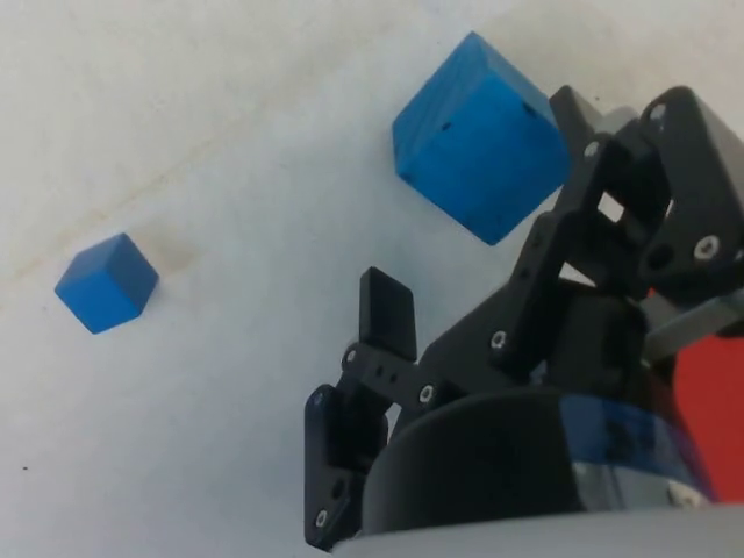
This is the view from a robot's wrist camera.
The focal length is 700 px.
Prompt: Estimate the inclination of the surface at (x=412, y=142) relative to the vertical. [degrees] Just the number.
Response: 0

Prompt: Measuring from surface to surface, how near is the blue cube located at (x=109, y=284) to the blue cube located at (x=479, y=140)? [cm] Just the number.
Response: 13.2

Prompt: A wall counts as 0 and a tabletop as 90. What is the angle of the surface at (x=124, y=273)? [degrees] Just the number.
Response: 0

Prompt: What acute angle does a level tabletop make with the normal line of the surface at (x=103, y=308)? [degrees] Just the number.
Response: 89

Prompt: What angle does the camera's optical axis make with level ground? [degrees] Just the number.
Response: 56

